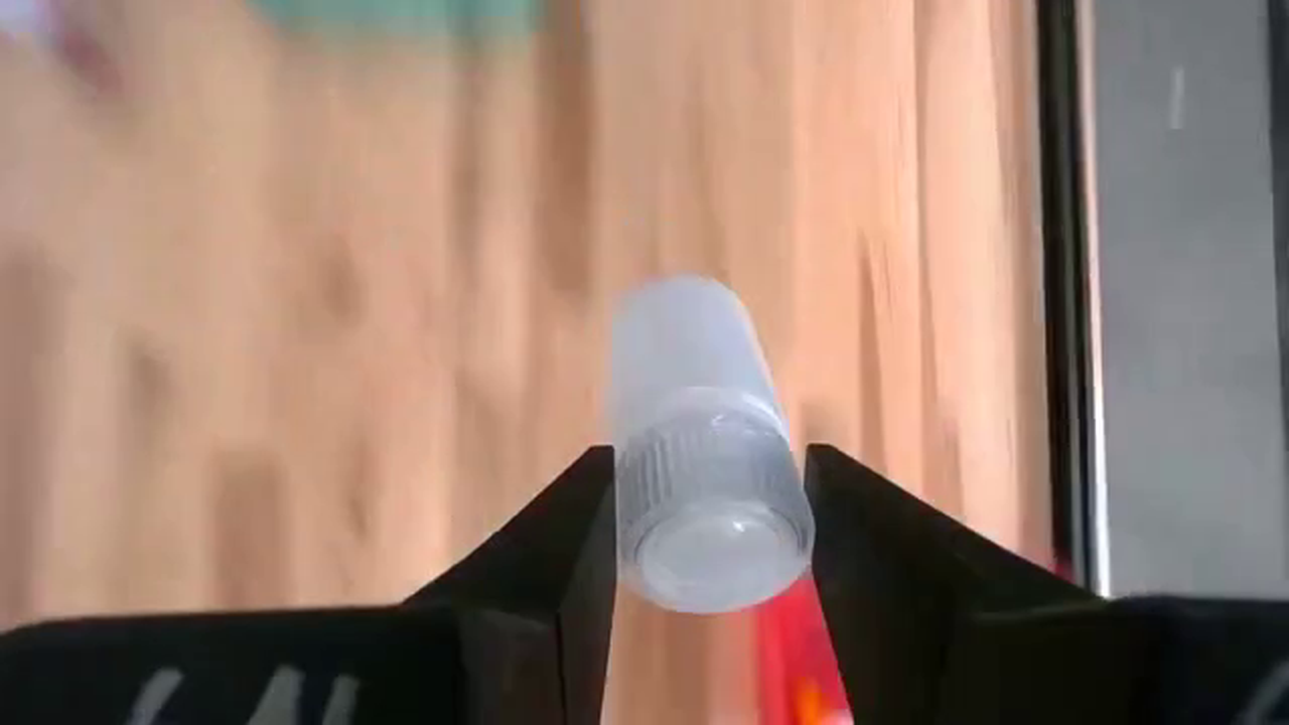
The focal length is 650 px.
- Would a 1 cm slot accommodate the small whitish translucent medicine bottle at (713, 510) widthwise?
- No.
